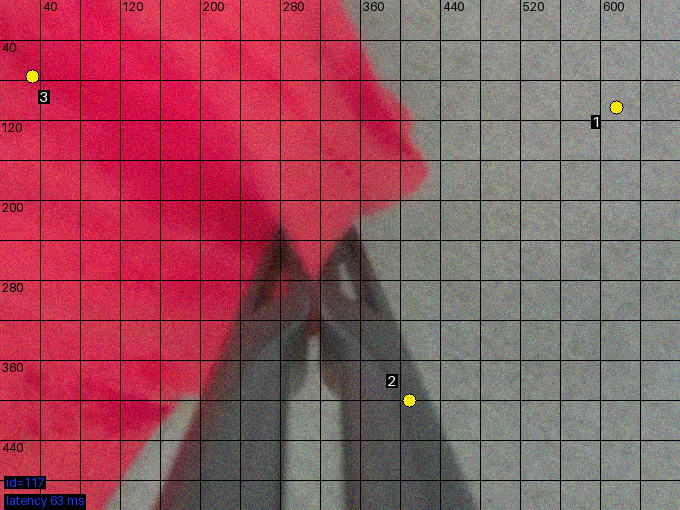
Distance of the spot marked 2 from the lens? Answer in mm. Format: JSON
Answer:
{"value_mm": 70}
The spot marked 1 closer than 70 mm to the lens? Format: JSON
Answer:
{"value": false}
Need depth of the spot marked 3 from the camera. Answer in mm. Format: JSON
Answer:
{"value_mm": 133}
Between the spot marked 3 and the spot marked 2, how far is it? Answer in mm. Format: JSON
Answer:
{"value_mm": 125}
